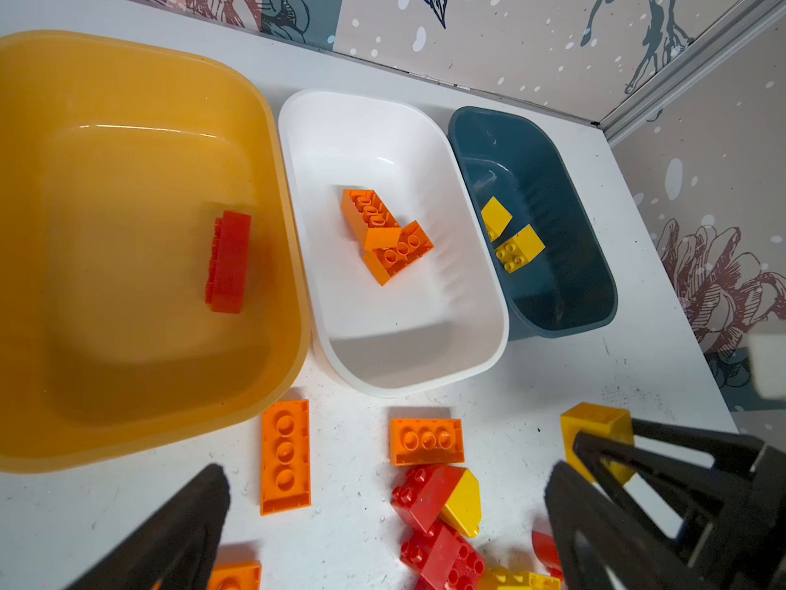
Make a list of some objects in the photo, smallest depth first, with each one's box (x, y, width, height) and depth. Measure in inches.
1. red toy block: [400, 522, 60, 68], 8.8 in
2. orange toy block: [260, 400, 51, 115], 8.8 in
3. red toy block: [205, 211, 46, 103], 8.8 in
4. red toy block: [391, 465, 74, 67], 9.1 in
5. orange toy block: [390, 419, 74, 47], 10.6 in
6. red toy block: [532, 531, 32, 49], 11.1 in
7. orange toy block: [341, 190, 60, 61], 11.1 in
8. orange toy block: [363, 221, 71, 65], 12.7 in
9. white plastic bin: [279, 90, 229, 307], 12.8 in
10. dark blue plastic bin: [449, 107, 168, 233], 15.5 in

